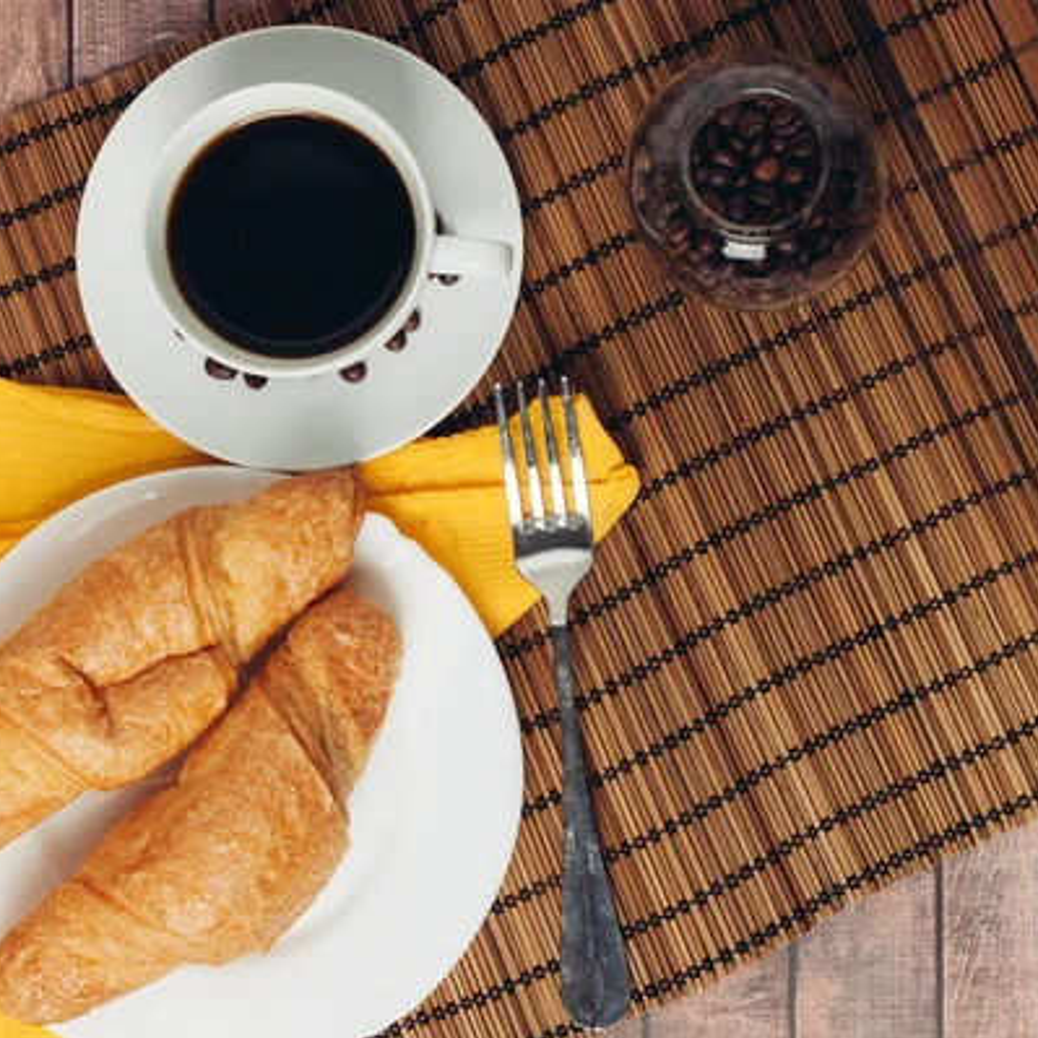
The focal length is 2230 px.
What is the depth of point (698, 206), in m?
0.67
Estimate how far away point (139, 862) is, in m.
0.66
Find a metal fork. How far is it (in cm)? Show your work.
Position in the image: (558, 581)
Edge pixels: (537, 383), (599, 1028)
Apparent span = sqrt((599 - 537)**2 + (1028 - 383)**2) = 648 px
Physical span ~ 20.5 cm
Depth = focal length * physical span / apparent span = 2230 * 20.5 / 648 = 70.5 cm
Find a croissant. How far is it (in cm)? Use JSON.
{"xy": [120, 664], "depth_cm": 65.9}
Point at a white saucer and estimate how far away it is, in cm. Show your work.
Position in the image: (300, 401)
Edge pixels: (170, 427), (446, 79)
Apparent span = sqrt((446 - 170)**2 + (427 - 79)**2) = 444 px
Physical span ~ 13.6 cm
Depth = focal length * physical span / apparent span = 2230 * 13.6 / 444 = 68.3 cm
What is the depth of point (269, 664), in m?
0.68
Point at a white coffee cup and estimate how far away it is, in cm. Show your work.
Position in the image: (365, 126)
Edge pixels: (149, 188), (508, 271)
Apparent span = sqrt((508 - 149)**2 + (271 - 188)**2) = 368 px
Physical span ~ 10.7 cm
Depth = focal length * physical span / apparent span = 2230 * 10.7 / 368 = 64.8 cm
